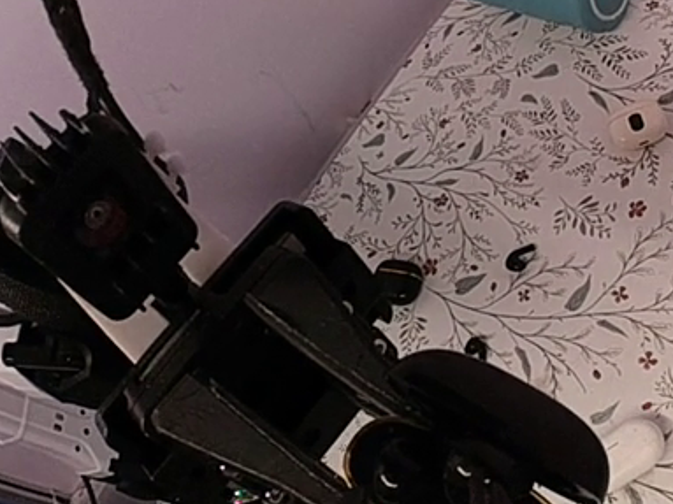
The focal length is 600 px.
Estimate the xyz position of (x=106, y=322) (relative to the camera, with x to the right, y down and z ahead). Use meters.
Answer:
(-0.072, 0.023, 0.179)

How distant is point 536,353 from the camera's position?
0.47 m

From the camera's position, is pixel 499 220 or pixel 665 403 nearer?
pixel 665 403

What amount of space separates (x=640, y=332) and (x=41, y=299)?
0.41 metres

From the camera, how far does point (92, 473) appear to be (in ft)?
1.66

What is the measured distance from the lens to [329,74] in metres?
0.78

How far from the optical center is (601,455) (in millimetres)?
105

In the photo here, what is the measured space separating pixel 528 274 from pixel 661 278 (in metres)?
0.12

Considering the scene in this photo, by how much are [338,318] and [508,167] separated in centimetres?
45.8

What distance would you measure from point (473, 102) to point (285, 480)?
579mm

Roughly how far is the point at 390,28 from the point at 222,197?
13.15 inches

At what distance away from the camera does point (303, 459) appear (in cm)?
14.2

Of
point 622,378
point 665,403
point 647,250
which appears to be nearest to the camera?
point 665,403

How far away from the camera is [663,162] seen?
18.36 inches

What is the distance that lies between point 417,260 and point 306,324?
44.4 centimetres

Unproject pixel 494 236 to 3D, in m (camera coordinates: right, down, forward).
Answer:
(0.149, -0.014, 0.551)

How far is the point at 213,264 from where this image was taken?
0.20 m

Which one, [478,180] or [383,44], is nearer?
[478,180]

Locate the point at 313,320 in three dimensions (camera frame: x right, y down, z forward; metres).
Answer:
(-0.006, 0.019, 0.163)

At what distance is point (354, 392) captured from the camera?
0.536ft

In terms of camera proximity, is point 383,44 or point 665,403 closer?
point 665,403

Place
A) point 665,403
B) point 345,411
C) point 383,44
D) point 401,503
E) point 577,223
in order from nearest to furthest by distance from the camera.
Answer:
point 401,503 < point 345,411 < point 665,403 < point 577,223 < point 383,44

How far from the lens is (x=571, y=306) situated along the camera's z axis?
0.47m
